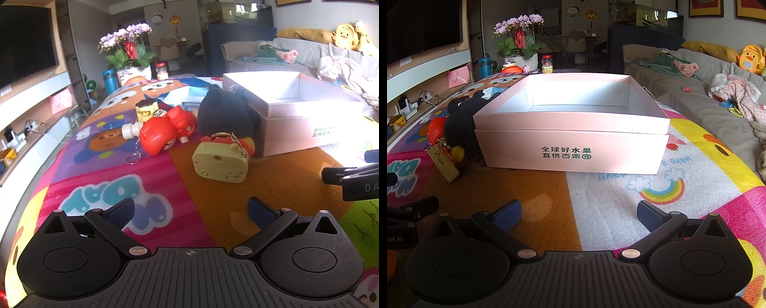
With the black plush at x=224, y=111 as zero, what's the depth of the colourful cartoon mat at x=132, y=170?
By about 1.5 inches.

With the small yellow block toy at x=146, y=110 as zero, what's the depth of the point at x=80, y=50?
By about 76.3 inches.

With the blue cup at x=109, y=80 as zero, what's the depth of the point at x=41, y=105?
By about 31.9 inches.

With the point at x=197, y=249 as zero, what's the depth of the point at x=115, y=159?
By about 7.2 inches.

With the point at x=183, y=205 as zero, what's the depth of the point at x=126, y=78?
By about 32.1 inches.

